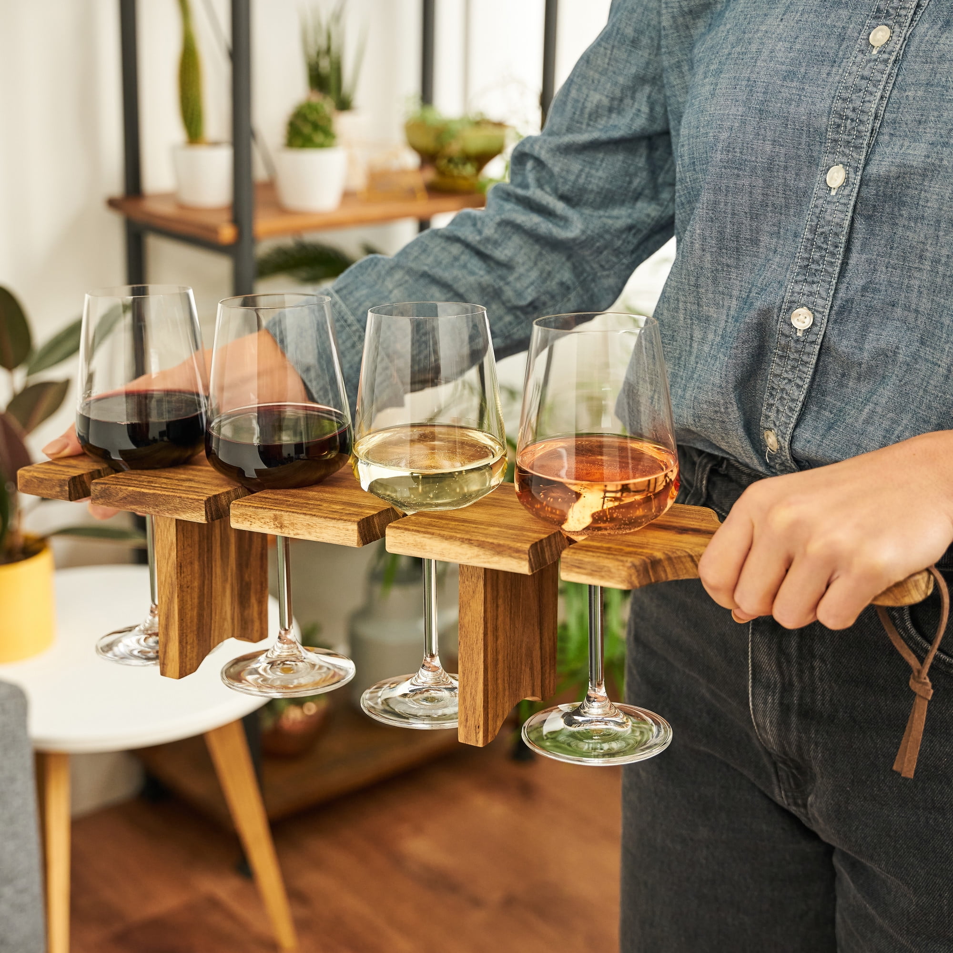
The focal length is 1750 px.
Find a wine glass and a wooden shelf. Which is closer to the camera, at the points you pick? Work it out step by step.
Wine glass: at (595, 491), depth ~ 86.1 cm
Wooden shelf: at (279, 216), depth ~ 215.4 cm
Comparison: 86.1 < 215.4
Closer to the camera: wine glass
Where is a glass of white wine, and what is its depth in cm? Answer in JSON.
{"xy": [427, 458], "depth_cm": 89.1}
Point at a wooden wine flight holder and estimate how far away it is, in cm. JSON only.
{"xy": [352, 516], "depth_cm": 90.1}
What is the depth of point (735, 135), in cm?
102.5
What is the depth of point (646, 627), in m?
1.175
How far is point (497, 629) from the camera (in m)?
0.926
